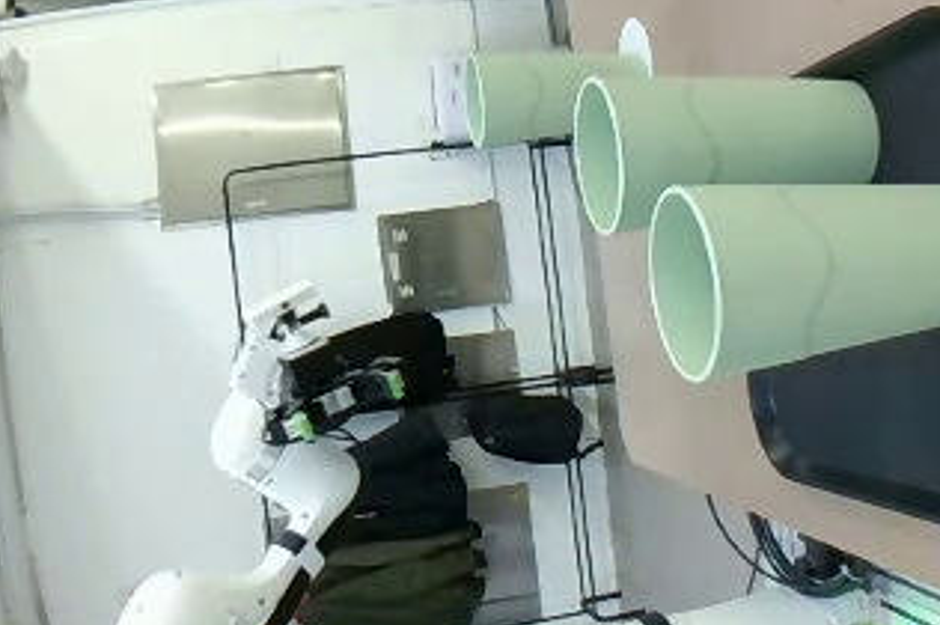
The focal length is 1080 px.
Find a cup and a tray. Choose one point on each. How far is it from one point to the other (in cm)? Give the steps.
Cup: at (768, 275), depth ≈ 43.5 cm
Tray: at (926, 424), depth ≈ 57.4 cm
Difference across the image ≈ 14.2 cm
Depth difference = 57.4 - 43.5 = 13.9 cm
Straight-line distance = sqrt(difference across the image^2 + depth difference^2) = sqrt(14.2^2 + 13.9^2) = 19.9 cm
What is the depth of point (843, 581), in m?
0.960
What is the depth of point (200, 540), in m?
4.145
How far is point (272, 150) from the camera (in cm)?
414.8
